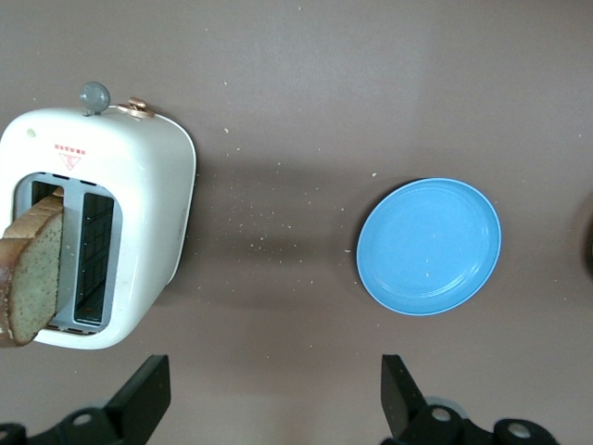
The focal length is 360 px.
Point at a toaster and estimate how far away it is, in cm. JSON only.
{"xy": [120, 159], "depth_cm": 29.3}
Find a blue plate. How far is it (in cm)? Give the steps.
Pixel: (429, 250)
Endpoints: (376, 299), (481, 194)
Size in pixels = sqrt((481 - 376)^2 + (299 - 194)^2) = 148 px
True size ≈ 19.9 cm
Depth = focal length * true size / size in pixels = 360 * 19.9 / 148 = 48.4 cm
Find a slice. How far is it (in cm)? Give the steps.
Pixel: (31, 241)
Endpoints: (25, 344), (32, 206)
Size in pixels = sqrt((32 - 25)^2 + (344 - 206)^2) = 138 px
True size ≈ 11.2 cm
Depth = focal length * true size / size in pixels = 360 * 11.2 / 138 = 29.2 cm
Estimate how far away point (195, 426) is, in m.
0.584
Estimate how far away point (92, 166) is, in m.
0.291
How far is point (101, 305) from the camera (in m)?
0.371
